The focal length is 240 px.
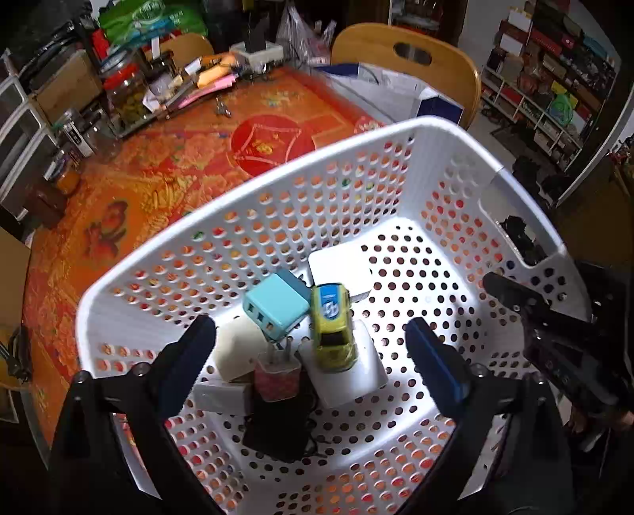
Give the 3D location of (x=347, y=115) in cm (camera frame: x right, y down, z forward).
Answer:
(6.2, -22.0, 35.6)

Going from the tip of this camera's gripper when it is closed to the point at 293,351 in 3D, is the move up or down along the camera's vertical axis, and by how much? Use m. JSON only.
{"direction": "down", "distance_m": 0.047}

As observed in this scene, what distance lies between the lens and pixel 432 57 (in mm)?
384

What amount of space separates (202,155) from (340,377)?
1.160ft

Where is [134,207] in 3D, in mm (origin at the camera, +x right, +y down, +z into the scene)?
(-271, -64, 304)

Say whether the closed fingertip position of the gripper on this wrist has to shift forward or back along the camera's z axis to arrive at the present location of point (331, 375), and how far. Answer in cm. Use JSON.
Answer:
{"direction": "forward", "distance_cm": 3.2}

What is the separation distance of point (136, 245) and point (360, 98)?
44.3 cm

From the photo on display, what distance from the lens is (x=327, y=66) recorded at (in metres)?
0.471

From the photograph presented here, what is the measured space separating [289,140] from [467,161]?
0.256 m

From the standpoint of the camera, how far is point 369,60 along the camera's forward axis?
1.599 ft

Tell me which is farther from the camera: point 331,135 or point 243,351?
point 331,135

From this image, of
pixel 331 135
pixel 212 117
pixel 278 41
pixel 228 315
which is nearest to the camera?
pixel 228 315

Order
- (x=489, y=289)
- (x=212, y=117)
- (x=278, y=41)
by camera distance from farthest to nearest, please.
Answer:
1. (x=278, y=41)
2. (x=212, y=117)
3. (x=489, y=289)

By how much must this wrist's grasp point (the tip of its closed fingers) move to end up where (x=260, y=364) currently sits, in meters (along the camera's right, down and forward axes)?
(-0.034, 0.046, 0.025)

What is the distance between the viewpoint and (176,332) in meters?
0.194

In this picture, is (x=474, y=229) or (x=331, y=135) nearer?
(x=474, y=229)

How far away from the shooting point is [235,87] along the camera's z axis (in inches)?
16.97

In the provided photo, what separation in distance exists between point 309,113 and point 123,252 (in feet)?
1.188

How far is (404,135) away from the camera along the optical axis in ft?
0.508

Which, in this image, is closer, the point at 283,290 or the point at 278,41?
the point at 283,290

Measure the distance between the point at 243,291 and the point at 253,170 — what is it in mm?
175

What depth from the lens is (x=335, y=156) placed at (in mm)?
144

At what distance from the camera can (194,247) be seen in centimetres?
14.3

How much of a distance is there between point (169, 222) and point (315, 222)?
0.212 meters

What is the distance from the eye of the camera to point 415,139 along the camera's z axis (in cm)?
16.2

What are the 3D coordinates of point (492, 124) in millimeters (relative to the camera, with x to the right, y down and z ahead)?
(1707, -1163, 1567)

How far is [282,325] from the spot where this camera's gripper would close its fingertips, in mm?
51
